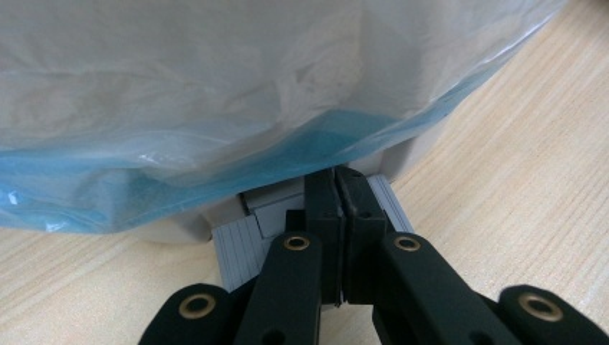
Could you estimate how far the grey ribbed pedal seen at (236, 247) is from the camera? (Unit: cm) 9.0 centimetres.
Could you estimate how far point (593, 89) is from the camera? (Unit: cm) 15.6 centimetres.
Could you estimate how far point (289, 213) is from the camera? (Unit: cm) 9.2 centimetres.
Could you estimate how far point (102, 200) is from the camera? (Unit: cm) 6.1 centimetres.
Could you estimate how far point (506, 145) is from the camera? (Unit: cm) 14.1 centimetres.
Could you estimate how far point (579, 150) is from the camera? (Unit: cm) 13.7 centimetres.
